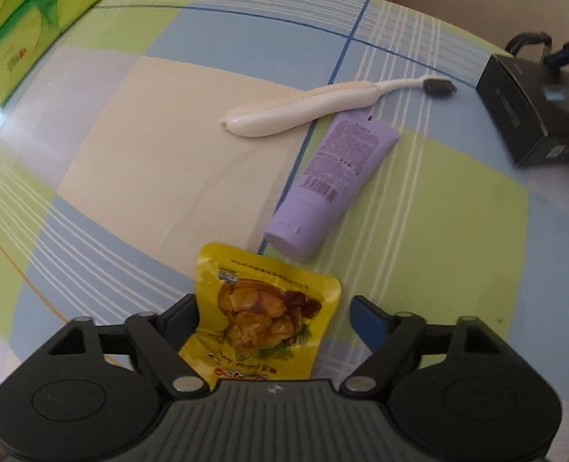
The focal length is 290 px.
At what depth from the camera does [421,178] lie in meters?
0.165

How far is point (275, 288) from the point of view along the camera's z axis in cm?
14.1

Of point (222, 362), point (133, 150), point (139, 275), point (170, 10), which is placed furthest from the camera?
point (170, 10)

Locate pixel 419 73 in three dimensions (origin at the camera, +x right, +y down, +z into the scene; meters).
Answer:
(0.104, -0.119, 0.184)

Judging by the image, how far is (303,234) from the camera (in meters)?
0.136

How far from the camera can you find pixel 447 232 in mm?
156

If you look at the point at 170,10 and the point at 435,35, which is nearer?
the point at 435,35

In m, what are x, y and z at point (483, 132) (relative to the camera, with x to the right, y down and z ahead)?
(0.146, -0.071, 0.170)

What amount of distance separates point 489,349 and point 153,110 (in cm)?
23.6

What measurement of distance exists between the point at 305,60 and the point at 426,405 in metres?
0.216

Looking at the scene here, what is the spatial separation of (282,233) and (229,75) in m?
0.132

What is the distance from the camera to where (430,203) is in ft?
0.528

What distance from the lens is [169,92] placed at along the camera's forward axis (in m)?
0.190

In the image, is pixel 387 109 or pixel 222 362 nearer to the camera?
pixel 222 362

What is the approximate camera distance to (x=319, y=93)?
16.6 centimetres

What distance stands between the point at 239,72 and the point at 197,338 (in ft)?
0.588

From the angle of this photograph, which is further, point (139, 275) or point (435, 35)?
point (435, 35)

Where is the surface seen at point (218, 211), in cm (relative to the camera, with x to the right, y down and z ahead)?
(-3.8, -1.1, 16.7)

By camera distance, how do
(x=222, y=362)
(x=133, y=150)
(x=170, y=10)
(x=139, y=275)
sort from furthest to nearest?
(x=170, y=10) → (x=133, y=150) → (x=139, y=275) → (x=222, y=362)

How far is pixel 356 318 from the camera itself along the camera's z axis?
130 millimetres

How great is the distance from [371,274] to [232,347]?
82 mm

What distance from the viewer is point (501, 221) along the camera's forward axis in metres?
0.154

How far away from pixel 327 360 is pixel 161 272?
0.106 meters
